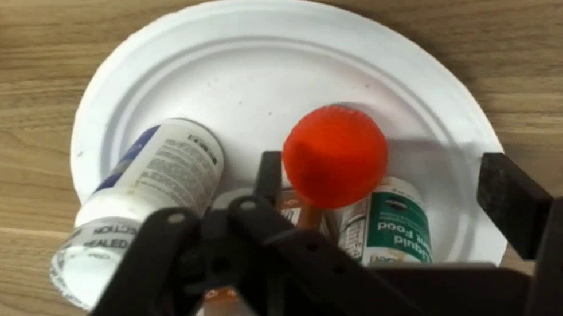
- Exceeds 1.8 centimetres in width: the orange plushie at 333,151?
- Yes
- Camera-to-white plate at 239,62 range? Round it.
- 19 centimetres
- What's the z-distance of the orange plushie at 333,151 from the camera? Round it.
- 17 centimetres
